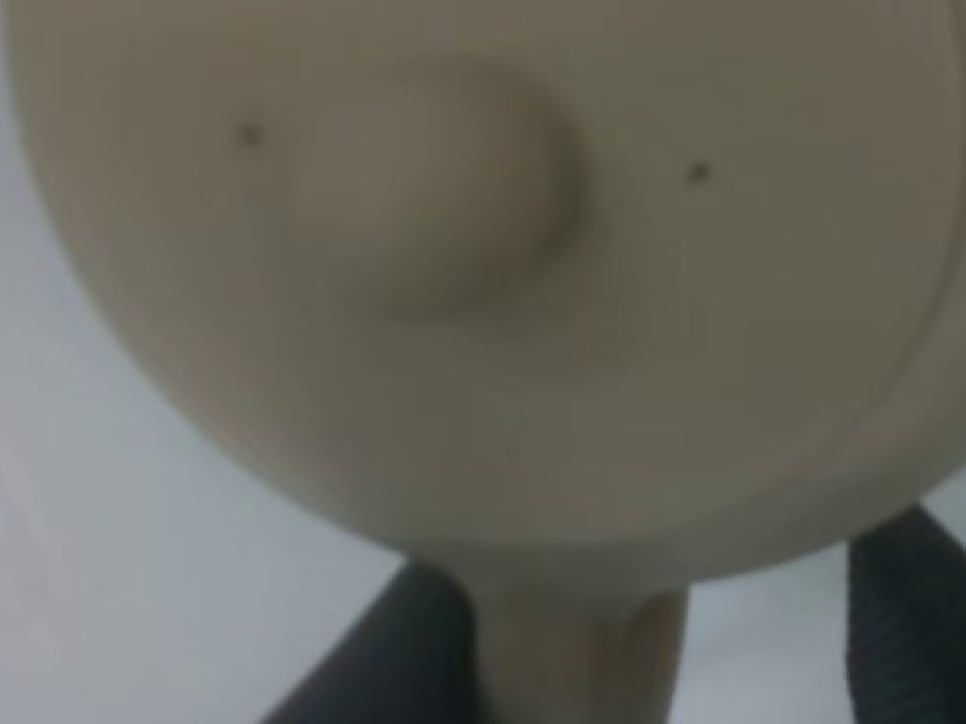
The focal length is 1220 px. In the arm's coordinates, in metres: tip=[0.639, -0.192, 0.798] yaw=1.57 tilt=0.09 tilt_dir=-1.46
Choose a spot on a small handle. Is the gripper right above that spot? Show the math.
Small handle: pixel (566, 658)
Spot straight below the gripper: (659, 354)
Offset right in the picture ≈ -0.005 m
Offset up in the picture ≈ 0.009 m (measured parallel to the ground, though from here the point appears below the landing spot)
Picture right, in the arm's axes = (cos(yaw), sin(yaw)) = (cos(1.57), sin(1.57)) = (0.001, 1.000)
Picture up, in the arm's axes = (-sin(yaw), cos(yaw)) = (-1.000, 0.001)
Move = offset right · picture right + offset up · picture up = -0.005 · (0.001, 1.000) + 0.009 · (-1.000, 0.001) = (-0.009, -0.005) m
New position = tip + move = (0.639, -0.192) + (-0.009, -0.005) = (0.630, -0.197) m
Length of the move = √((-0.009)² + (-0.005)²) = 0.010 m
Lined up (within 0.02 m)? 0.010 < 0.02, so yes
